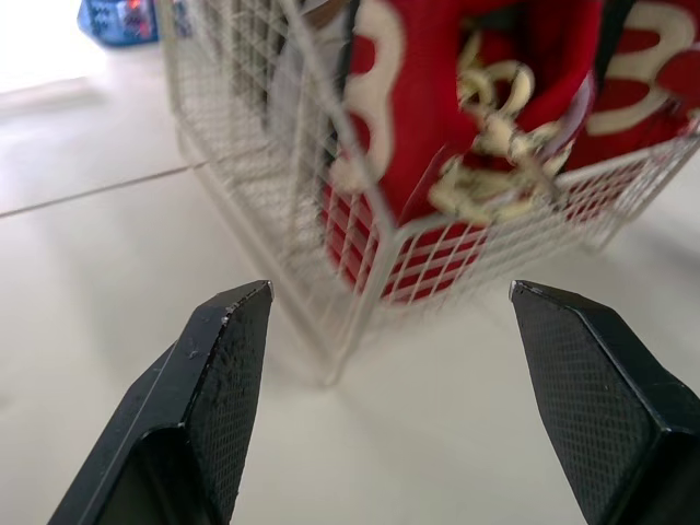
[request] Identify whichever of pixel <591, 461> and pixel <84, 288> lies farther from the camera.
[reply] Pixel <84, 288>
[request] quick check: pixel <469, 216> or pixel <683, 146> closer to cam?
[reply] Pixel <469, 216>
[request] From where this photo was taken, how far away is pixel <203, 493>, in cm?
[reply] 6.2cm
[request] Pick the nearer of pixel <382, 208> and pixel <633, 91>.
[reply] Pixel <382, 208>
